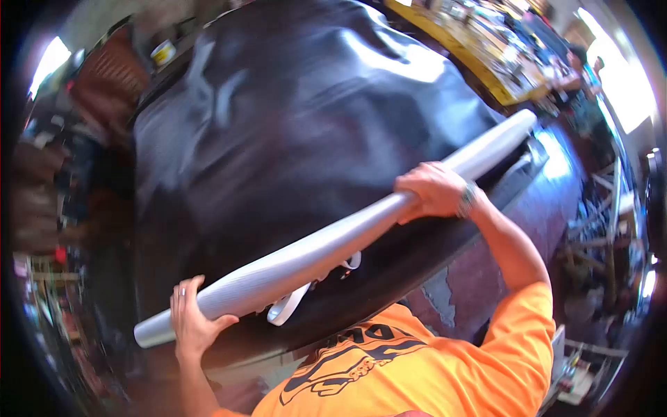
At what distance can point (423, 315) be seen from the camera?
125.8 cm

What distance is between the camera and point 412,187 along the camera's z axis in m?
0.34

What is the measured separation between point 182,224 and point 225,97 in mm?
339

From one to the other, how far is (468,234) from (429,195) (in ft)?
0.53

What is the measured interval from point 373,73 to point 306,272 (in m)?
0.46

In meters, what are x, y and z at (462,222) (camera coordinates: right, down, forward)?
(0.266, 0.036, 0.396)

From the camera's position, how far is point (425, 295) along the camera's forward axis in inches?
51.66

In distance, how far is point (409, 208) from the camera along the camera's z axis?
35.4 cm

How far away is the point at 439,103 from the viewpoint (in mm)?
454

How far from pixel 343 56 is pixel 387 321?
27.37 inches

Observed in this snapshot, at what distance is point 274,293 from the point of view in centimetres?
32.2

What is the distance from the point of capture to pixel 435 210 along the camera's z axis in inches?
12.98

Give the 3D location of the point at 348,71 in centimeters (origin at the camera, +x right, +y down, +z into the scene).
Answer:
(2.8, -33.1, 45.2)

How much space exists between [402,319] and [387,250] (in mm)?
205

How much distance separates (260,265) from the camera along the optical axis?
0.33 metres

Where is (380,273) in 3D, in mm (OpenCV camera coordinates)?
(90, 141, 422)

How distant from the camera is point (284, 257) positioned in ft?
1.06
